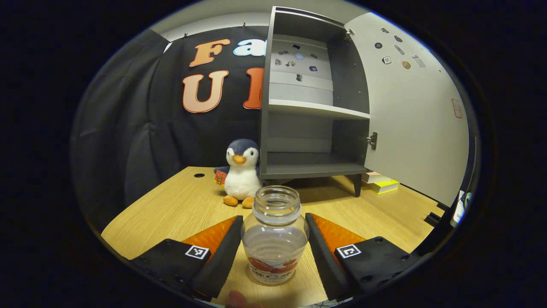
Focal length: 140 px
Which one is closer up, the surface at 234,155 or the surface at 348,86? Looks like the surface at 234,155.
I need to know which of the surface at 355,192 and the surface at 301,142 is farther from the camera. The farther one is the surface at 301,142.
What is the distance between the surface at 234,155 and the surface at 237,98, measured point to point? Best guess: 51.8cm.
Distance, the surface at 355,192 to the surface at 360,105? ~39.0cm
Which is the closer of the two, the surface at 237,98 or the surface at 209,235? The surface at 209,235 is nearer.
What's the straight distance from the surface at 348,86 over to the surface at 209,235? Approximately 70.0cm.
